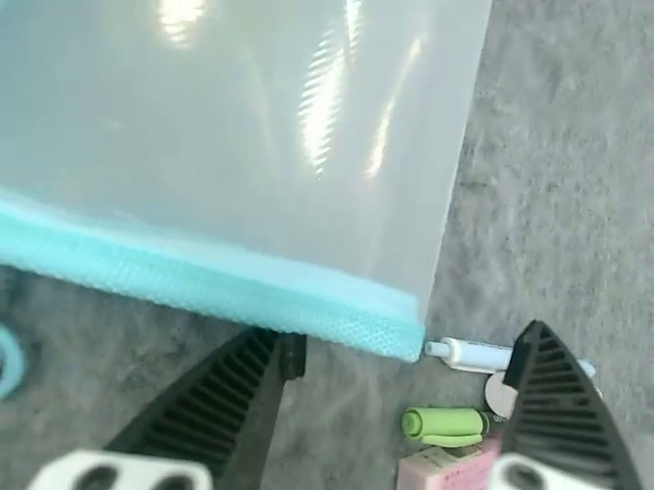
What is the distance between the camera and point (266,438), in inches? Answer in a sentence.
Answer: In this image, the depth of point (266,438) is roughly 4.1 in.
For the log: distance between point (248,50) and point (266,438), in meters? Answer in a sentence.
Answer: A straight line from point (248,50) to point (266,438) would be 0.102 m long.
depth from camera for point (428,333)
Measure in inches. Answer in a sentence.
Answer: Point (428,333) has a depth from the camera of 7.2 in.
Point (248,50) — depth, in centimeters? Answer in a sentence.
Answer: Point (248,50) has a depth from the camera of 13.0 cm.
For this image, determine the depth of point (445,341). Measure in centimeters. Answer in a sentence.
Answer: In this image, the depth of point (445,341) is roughly 18.5 cm.
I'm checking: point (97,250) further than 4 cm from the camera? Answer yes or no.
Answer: yes
